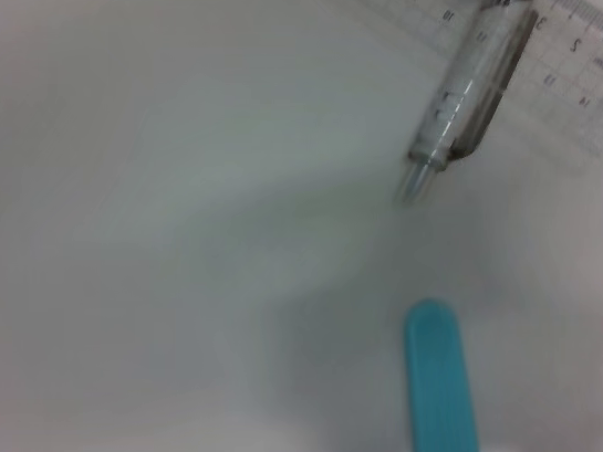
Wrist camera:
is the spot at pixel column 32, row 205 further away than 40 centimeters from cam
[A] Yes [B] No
B
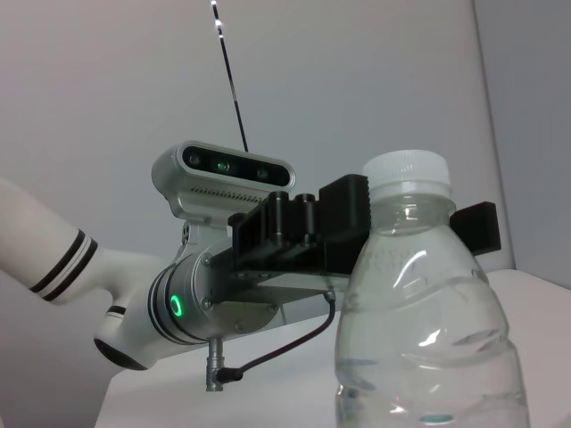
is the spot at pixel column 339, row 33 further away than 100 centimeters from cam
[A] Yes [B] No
B
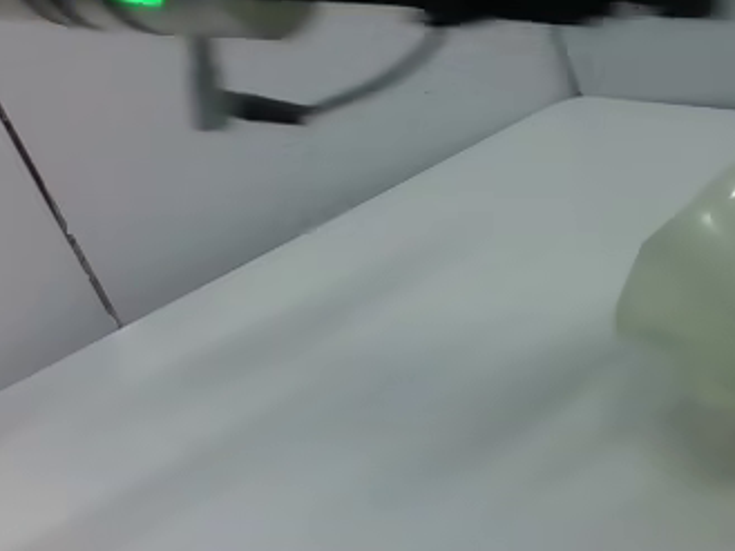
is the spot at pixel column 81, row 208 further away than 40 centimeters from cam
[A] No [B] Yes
B
